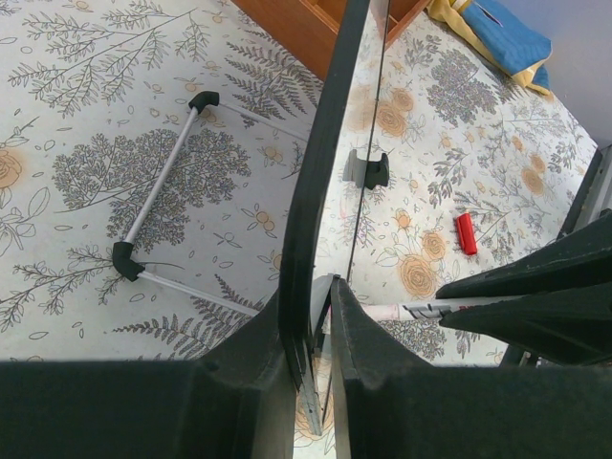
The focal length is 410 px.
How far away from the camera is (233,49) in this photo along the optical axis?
36.2 cm

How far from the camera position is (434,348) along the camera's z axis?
32.7 cm

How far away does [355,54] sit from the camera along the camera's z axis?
9.7 centimetres

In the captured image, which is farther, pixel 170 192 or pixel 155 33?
pixel 155 33

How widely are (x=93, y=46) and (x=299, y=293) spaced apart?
29.9 centimetres

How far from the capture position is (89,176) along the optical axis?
262mm

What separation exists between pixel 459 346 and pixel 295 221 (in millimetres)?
304

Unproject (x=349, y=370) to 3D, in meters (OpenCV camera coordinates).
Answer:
(0.007, 0.024, 0.068)

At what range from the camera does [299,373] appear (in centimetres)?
10.6

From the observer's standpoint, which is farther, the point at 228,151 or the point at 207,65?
the point at 207,65

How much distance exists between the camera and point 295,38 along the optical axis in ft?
1.25

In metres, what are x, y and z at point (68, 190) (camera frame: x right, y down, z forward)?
(-0.144, -0.023, 0.253)

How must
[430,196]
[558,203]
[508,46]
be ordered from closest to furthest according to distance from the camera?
[430,196] → [558,203] → [508,46]

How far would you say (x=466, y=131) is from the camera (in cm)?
47.8

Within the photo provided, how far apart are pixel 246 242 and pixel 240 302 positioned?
4.4cm

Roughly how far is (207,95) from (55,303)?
18.2 centimetres

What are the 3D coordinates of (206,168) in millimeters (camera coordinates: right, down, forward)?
(-72, -44, 301)

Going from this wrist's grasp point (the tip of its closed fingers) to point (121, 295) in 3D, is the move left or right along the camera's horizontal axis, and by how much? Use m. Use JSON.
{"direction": "left", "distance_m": 0.111}

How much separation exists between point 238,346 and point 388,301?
0.26 m

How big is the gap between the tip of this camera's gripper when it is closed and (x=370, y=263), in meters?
0.19

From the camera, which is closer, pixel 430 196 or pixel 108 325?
pixel 108 325

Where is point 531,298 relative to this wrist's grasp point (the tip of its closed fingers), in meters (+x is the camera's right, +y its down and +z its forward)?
(0.104, 0.013, 0.041)

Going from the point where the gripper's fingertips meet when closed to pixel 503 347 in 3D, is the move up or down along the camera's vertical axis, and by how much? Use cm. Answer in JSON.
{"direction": "down", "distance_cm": 8.6}

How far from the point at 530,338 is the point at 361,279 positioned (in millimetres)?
137

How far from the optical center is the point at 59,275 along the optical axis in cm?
23.2

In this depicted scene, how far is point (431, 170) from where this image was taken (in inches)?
16.48

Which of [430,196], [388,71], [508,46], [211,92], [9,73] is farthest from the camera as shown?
[508,46]
